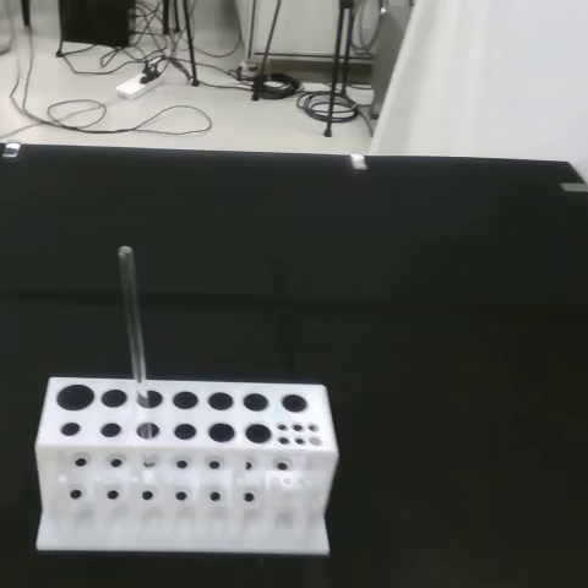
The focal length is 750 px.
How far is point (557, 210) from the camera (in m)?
1.032
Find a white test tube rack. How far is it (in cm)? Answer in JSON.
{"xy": [185, 472], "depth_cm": 58.4}
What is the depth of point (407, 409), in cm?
72.8
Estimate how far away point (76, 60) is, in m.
3.132
